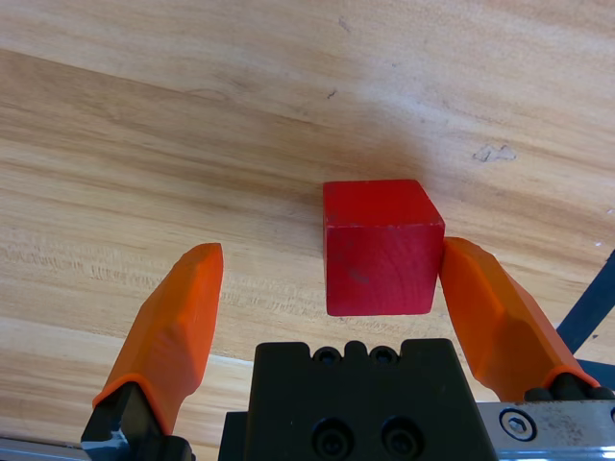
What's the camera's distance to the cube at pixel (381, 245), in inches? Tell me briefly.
Approximately 4.7 inches.
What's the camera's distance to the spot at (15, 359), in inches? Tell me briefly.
Approximately 8.6 inches.
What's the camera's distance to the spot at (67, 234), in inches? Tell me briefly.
Approximately 6.9 inches.
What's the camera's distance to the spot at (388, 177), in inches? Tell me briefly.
Approximately 6.3 inches.
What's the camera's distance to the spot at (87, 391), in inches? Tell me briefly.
Approximately 9.1 inches.
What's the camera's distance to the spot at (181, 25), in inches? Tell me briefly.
Approximately 5.2 inches.
